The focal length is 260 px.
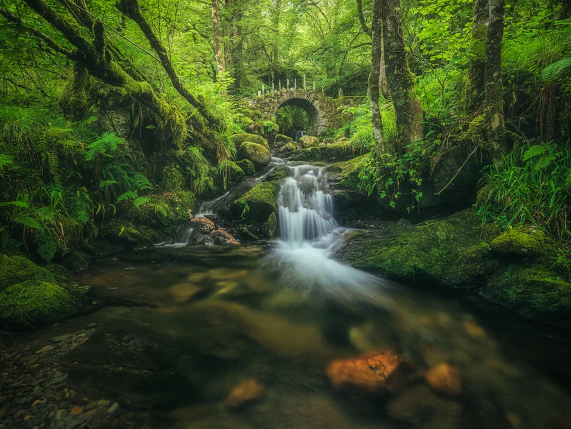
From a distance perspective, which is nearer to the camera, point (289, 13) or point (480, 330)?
point (480, 330)

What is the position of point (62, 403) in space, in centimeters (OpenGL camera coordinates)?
(-151, -129, -187)

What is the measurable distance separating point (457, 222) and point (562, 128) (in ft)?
6.09

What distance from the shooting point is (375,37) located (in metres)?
6.30

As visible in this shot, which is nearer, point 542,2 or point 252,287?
point 252,287

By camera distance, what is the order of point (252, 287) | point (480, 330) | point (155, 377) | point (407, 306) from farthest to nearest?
point (252, 287)
point (407, 306)
point (480, 330)
point (155, 377)

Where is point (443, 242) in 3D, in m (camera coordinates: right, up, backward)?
(2.49, -0.44, -3.95)

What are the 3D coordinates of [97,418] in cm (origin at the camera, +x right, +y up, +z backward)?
(-123, -134, -179)

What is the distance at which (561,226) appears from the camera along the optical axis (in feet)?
10.4

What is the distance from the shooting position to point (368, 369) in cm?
238

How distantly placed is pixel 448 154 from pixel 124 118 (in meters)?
6.84

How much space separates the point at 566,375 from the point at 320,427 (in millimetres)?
2247

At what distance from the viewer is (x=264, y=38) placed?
19371mm

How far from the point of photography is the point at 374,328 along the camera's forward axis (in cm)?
309

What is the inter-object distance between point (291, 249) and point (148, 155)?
4.21 m

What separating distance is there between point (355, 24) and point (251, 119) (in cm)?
746

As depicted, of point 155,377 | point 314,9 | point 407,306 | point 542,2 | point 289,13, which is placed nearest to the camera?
point 155,377

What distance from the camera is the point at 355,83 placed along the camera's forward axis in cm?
1862

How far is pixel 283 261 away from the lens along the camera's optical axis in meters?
5.28

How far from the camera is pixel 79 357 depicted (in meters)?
2.32

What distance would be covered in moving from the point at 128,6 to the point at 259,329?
7229 millimetres

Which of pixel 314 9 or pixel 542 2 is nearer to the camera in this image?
pixel 542 2

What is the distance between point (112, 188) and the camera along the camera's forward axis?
559 cm
